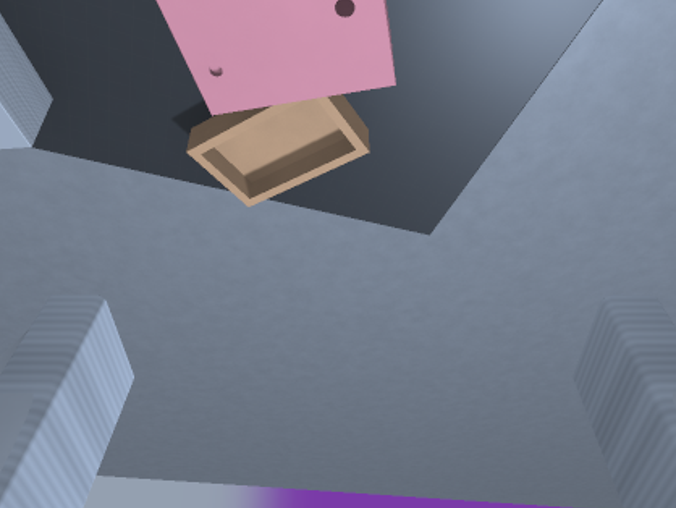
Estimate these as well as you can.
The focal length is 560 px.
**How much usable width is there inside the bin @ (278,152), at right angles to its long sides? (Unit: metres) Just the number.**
0.053

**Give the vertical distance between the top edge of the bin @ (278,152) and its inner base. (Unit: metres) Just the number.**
0.017

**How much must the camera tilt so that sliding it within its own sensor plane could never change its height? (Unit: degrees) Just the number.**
53

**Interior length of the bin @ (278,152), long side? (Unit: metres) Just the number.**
0.094

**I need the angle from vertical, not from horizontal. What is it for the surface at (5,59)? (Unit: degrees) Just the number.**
0

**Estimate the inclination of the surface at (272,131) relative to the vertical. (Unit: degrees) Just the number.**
90

